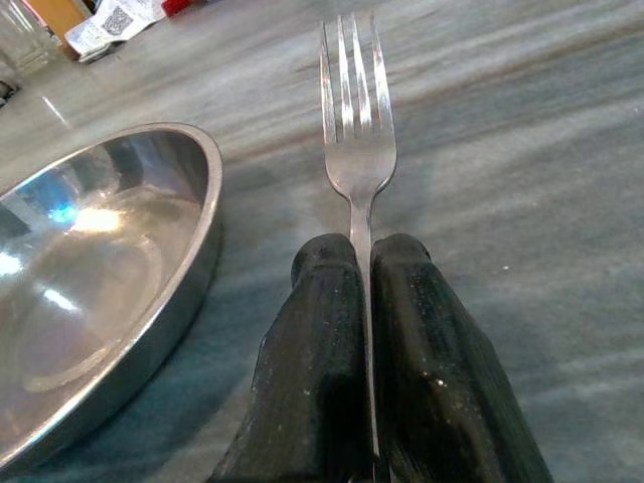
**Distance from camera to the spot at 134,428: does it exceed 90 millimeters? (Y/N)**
Y

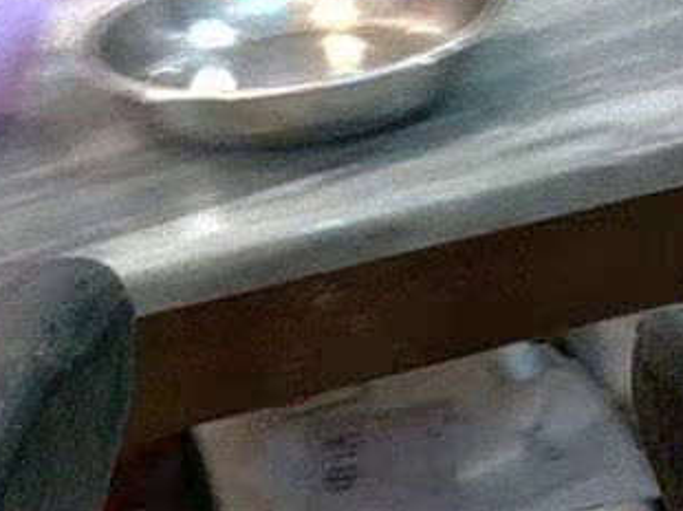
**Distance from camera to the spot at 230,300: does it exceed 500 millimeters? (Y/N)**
N

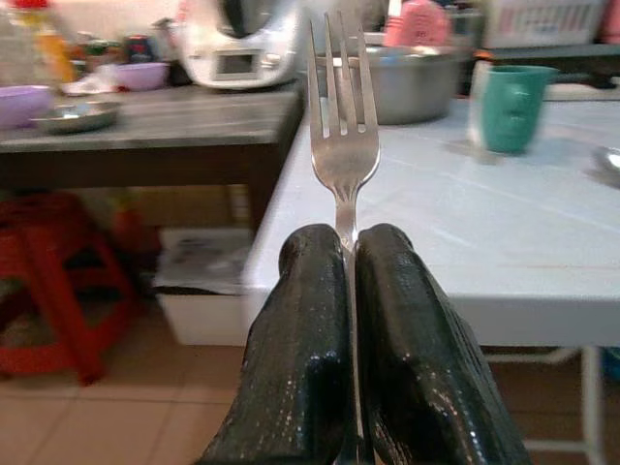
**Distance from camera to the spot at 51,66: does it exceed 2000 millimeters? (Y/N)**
N

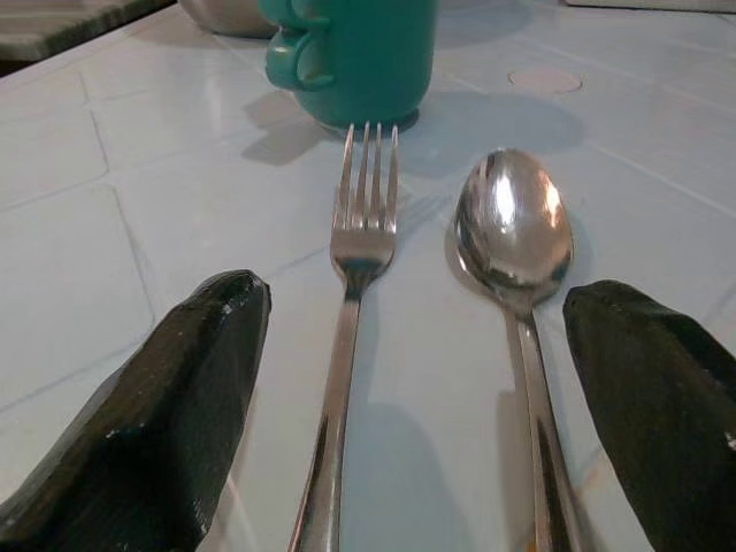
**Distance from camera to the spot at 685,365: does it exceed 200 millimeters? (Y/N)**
N

